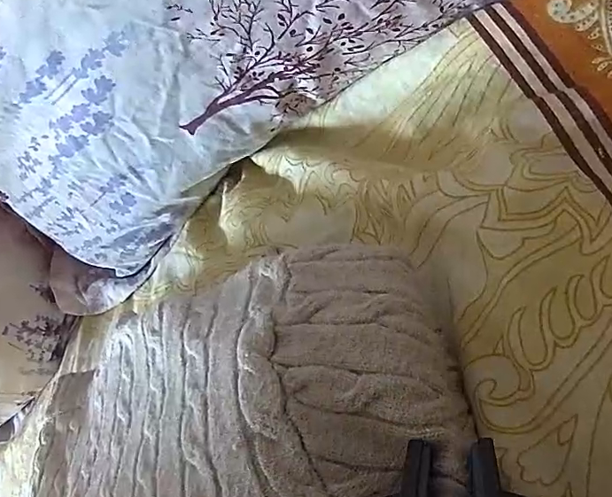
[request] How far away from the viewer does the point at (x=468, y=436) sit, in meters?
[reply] 0.120 m
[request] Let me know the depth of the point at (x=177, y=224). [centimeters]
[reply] 28.4 cm
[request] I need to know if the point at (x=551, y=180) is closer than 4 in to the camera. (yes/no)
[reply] no
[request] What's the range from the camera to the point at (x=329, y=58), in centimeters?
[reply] 19.7 cm
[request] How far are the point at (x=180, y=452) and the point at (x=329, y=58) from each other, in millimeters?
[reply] 144 mm
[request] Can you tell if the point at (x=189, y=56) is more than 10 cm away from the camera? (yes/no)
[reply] yes
